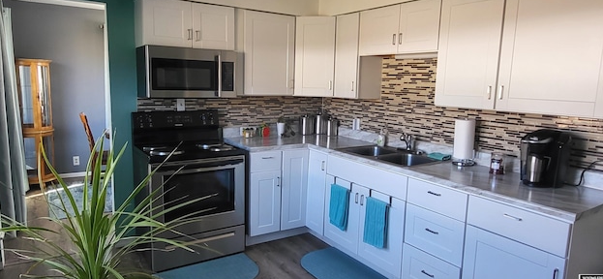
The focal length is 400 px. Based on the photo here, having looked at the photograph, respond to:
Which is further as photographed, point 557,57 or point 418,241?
point 418,241

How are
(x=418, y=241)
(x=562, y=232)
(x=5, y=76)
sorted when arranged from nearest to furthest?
1. (x=562, y=232)
2. (x=418, y=241)
3. (x=5, y=76)

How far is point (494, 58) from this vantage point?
2.41 meters

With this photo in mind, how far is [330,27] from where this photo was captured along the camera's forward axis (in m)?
3.60

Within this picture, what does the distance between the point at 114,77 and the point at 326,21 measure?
1877 mm

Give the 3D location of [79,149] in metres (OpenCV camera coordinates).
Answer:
(-3.12, 0.14, 5.59)

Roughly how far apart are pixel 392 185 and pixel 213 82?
1690mm

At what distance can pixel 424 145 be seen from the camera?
3225mm

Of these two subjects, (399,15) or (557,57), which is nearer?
(557,57)

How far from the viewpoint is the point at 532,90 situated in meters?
2.25

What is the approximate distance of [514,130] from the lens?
2.66 metres

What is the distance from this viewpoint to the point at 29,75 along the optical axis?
4854 millimetres

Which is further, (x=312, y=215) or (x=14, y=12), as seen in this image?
(x=14, y=12)

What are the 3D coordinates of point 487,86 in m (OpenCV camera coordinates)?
(1.15, -0.33, 2.45)

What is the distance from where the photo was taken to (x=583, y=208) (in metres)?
1.91

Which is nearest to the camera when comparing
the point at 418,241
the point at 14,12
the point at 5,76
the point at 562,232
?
the point at 562,232

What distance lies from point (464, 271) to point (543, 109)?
40.3 inches

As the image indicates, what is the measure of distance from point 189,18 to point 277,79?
94 cm

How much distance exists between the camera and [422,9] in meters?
2.83

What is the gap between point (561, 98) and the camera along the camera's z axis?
2.14m

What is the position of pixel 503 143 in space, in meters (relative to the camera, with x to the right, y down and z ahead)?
(1.38, 0.03, 2.71)

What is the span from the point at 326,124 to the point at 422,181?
1.69 m

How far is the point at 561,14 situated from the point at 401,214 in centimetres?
149
